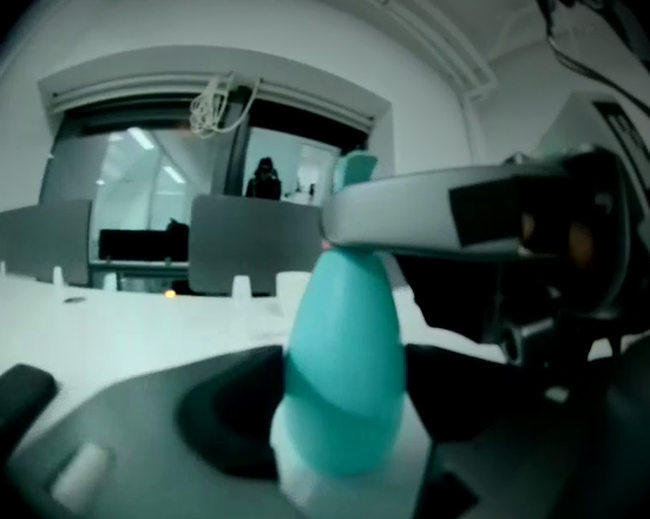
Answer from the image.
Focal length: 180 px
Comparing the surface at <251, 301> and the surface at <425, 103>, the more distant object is the surface at <425, 103>.
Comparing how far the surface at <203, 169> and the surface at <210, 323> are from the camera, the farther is the surface at <203, 169>.
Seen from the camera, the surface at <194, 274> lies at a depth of 38.6cm.
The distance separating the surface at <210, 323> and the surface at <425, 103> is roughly 169.1cm.
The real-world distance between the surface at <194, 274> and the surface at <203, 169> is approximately 83.9cm.
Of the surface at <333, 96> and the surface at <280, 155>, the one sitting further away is the surface at <280, 155>.
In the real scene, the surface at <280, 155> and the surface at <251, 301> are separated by 104.9cm, point to point.
